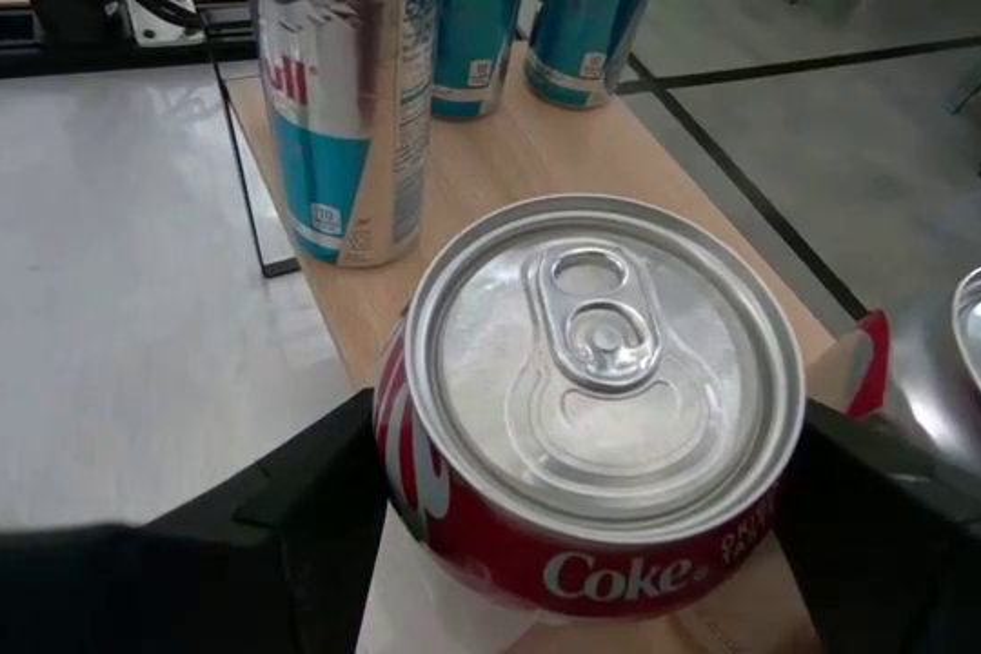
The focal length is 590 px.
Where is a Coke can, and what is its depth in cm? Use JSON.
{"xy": [596, 409], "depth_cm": 7.9}
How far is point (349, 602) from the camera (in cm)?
8.3
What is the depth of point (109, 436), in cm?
32.9
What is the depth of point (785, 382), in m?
0.083
